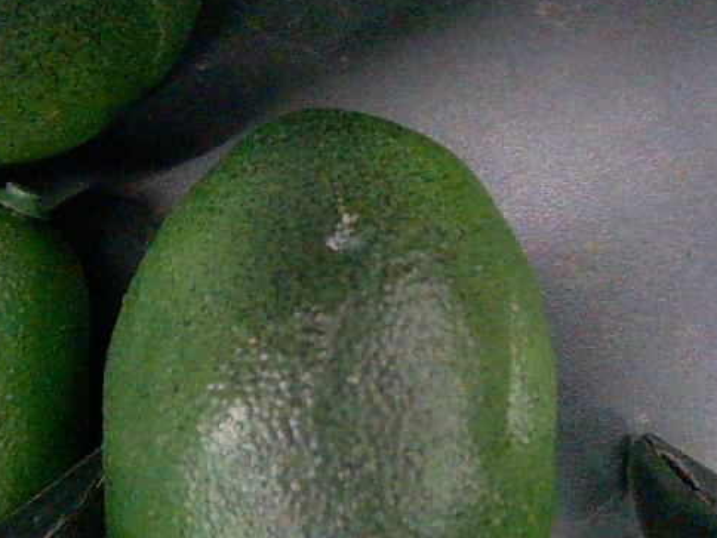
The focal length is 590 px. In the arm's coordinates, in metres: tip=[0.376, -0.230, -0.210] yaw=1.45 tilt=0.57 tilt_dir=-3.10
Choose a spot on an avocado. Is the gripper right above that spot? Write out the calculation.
Avocado: pixel (329, 380)
Spot straight below the gripper: (384, 452)
Offset right in the picture ≈ -0.006 m
Offset up in the picture ≈ 0.014 m
Picture right, in the arm's axes = (cos(yaw), sin(yaw)) = (cos(1.45), sin(1.45)) = (0.121, 0.993)
Picture up, in the arm's axes = (-sin(yaw), cos(yaw)) = (-0.993, 0.121)
Move = offset right × picture right + offset up × picture up = -0.006 × (0.121, 0.993) + 0.014 × (-0.993, 0.121) = (-0.015, -0.004) m
New position = tip + move = (0.376, -0.230) + (-0.015, -0.004) = (0.361, -0.234) m
Distance to move = √((-0.015)² + (-0.004)²) = 0.016 m
Lined up (within 0.02 m)? 0.016 < 0.02, so yes
